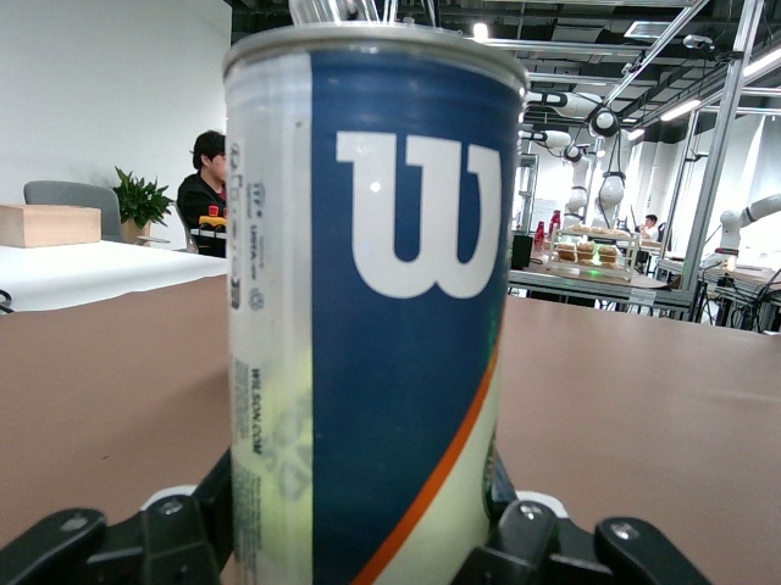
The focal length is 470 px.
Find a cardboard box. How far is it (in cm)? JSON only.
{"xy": [28, 226], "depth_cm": 108.8}
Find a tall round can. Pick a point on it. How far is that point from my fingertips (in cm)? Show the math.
Where the fingertips would meet: at (364, 476), depth ≈ 16.4 cm
Tall round can: at (372, 133), depth ≈ 7.6 cm
Forward = object depth - fingertip depth = 7.6 - 16.4 = -8.8 cm
Right of the fingertips ≈ 0.7 cm
Down from the fingertips ≈ -8.9 cm
Distance = √(forward² + right² + down²) = √((-8.8)² + 0.7² + (-8.9)²) = 12.5 cm
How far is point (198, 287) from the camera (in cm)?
85.3
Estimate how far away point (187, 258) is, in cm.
116.9
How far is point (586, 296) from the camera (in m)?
1.67
